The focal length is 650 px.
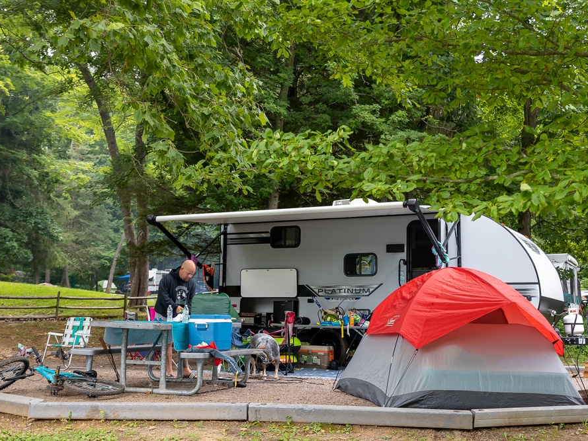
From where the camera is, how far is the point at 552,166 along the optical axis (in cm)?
526

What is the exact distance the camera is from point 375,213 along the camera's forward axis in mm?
10330

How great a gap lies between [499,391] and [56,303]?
15.1 metres

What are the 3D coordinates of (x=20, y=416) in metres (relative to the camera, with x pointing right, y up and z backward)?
(-2.51, -1.80, -5.96)

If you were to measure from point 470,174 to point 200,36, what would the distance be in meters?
4.41

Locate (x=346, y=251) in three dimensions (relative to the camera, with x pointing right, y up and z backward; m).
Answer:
(0.87, -0.51, -10.67)

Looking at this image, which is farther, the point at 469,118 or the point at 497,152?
the point at 469,118

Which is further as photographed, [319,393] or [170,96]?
[170,96]

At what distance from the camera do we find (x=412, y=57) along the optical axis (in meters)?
8.08

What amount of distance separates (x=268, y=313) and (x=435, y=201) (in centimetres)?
602

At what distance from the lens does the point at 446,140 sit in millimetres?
6897

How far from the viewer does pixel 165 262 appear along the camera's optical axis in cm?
6151

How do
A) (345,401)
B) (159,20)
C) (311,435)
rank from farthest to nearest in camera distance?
(159,20)
(345,401)
(311,435)

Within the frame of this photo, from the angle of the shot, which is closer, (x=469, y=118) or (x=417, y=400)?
(x=417, y=400)

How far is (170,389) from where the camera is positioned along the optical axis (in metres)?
7.17

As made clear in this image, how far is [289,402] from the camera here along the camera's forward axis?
6625 mm

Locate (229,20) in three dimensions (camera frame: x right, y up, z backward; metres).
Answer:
(-0.93, 2.86, -9.30)

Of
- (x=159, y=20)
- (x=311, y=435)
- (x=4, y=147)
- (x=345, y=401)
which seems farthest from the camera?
(x=4, y=147)

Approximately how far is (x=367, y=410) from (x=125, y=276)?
4611 cm

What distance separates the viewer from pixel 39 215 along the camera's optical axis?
33.6 metres

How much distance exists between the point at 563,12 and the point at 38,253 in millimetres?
32815

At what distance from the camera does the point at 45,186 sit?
109 ft

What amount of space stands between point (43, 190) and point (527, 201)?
1271 inches
